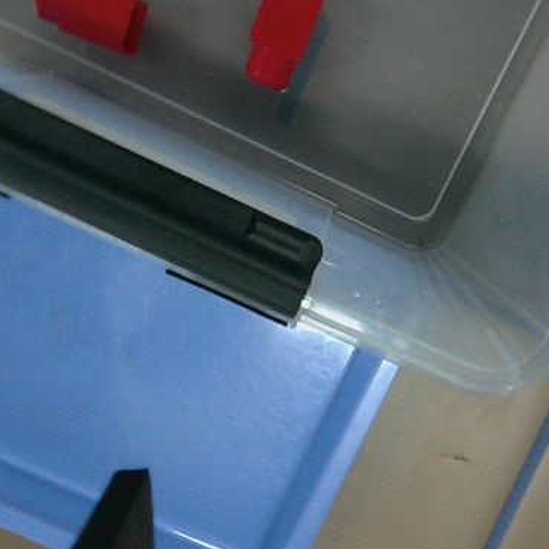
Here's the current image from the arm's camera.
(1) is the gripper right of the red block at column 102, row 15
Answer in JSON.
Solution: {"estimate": true}
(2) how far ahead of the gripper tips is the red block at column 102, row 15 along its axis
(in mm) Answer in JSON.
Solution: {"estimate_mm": 237}
